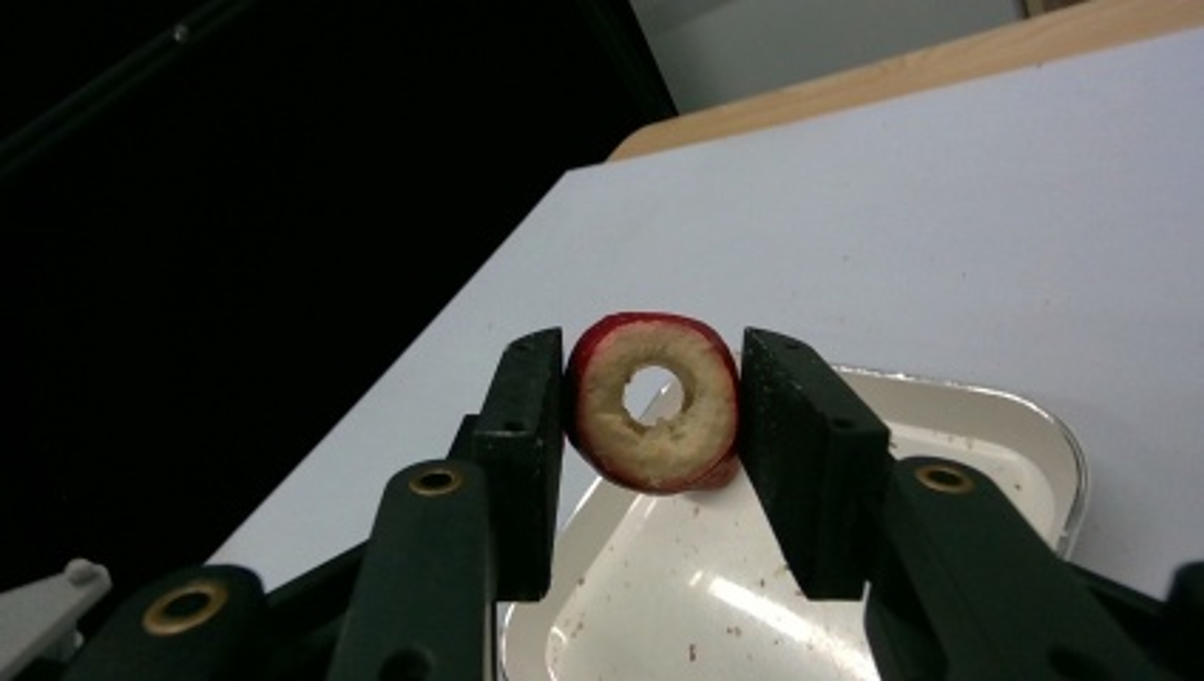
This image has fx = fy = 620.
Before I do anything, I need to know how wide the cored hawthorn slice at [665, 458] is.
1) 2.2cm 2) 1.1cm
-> 1)
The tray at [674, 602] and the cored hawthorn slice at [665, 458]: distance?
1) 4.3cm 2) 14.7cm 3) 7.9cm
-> 2)
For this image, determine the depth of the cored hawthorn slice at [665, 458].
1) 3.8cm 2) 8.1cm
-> 2)
